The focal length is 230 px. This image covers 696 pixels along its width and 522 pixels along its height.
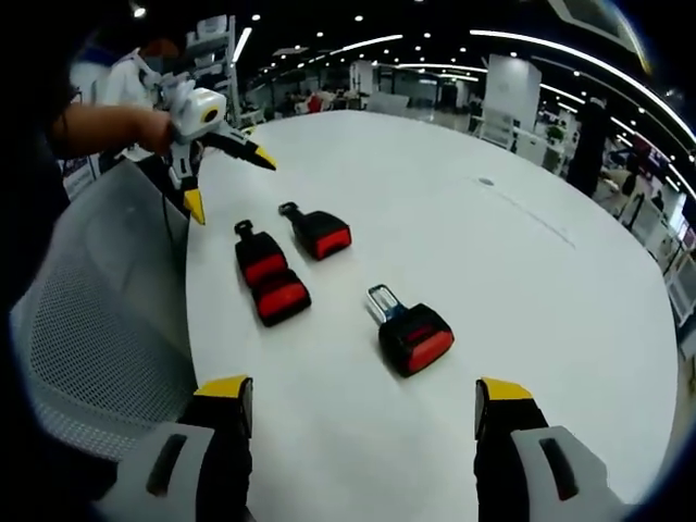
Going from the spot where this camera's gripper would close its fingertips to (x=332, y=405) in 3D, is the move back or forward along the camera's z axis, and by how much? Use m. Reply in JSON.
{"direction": "forward", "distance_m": 0.031}

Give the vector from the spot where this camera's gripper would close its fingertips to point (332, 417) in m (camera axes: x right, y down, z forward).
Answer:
(-0.021, 0.050, 0.024)

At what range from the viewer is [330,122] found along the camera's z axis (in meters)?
1.066

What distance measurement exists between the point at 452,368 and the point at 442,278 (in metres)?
0.106

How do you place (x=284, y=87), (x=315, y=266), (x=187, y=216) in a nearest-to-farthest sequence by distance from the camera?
(x=315, y=266), (x=187, y=216), (x=284, y=87)

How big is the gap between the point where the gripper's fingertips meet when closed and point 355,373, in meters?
0.056

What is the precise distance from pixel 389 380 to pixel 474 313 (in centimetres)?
11.4

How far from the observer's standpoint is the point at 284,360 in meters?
0.184

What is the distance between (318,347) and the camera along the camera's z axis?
19.4 cm

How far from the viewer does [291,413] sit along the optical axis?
0.150 meters

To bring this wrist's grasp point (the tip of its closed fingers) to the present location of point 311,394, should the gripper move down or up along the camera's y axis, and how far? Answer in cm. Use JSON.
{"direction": "down", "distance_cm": 3.7}

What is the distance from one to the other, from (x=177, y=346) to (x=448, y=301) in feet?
0.988

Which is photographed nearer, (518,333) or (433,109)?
(518,333)

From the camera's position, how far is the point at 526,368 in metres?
0.164

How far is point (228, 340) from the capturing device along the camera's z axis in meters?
0.194

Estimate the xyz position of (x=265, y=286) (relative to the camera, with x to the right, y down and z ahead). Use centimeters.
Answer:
(-8.2, 1.6, 20.3)

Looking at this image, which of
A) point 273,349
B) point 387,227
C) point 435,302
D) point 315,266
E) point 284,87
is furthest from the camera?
point 284,87

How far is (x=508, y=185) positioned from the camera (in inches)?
18.69

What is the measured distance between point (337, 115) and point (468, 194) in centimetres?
126.2

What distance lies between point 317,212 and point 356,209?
0.080 meters

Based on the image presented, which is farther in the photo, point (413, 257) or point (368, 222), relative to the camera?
point (368, 222)

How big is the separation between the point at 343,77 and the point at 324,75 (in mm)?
433

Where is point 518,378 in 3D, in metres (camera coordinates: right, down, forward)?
(0.153, 0.102, 0.158)

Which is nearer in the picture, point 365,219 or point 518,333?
point 518,333

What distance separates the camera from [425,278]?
0.251 metres

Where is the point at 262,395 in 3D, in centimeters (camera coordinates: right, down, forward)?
(-7.6, 10.4, 15.9)

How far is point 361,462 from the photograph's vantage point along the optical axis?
4.84 inches
